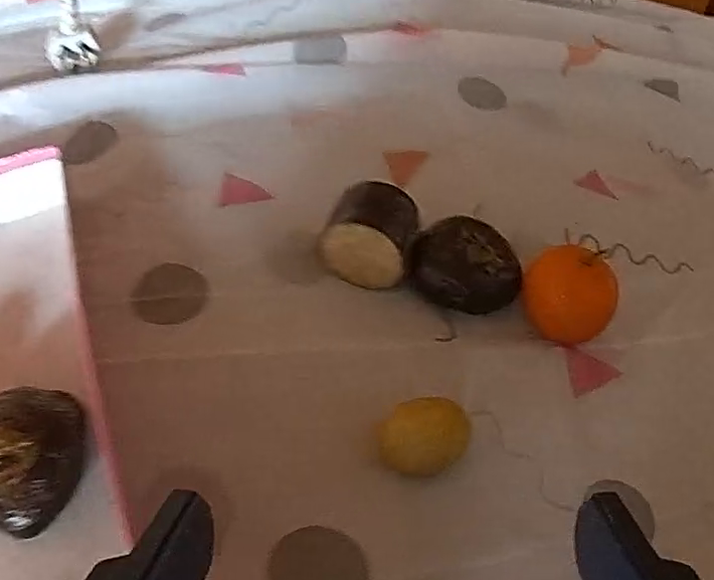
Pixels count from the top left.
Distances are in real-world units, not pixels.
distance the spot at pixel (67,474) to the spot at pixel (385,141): 8.7 inches.
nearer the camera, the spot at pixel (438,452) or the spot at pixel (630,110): The spot at pixel (438,452).
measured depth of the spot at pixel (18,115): 11.4 inches.
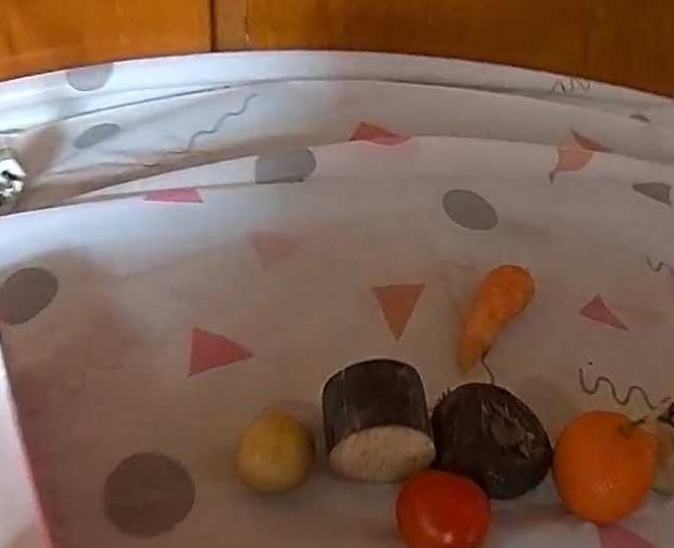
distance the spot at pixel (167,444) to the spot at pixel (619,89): 17.5 inches.
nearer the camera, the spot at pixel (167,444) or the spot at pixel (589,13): The spot at pixel (167,444).
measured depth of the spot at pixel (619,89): 18.2 inches.
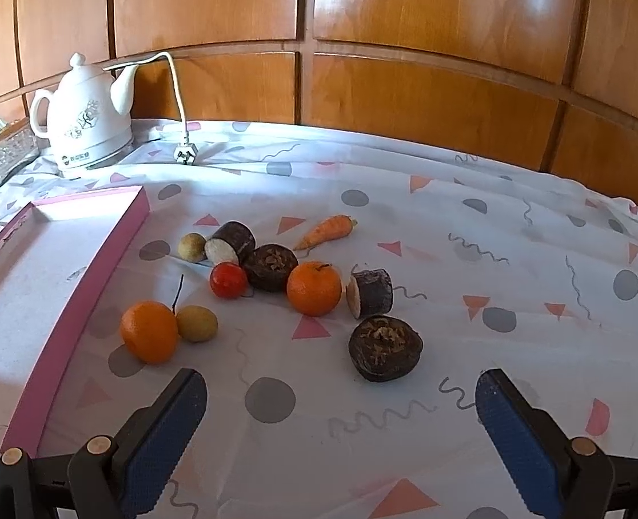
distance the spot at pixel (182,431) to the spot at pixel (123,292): 8.2 inches.
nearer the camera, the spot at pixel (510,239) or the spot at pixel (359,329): The spot at pixel (359,329).
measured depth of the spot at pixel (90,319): 9.1 inches.
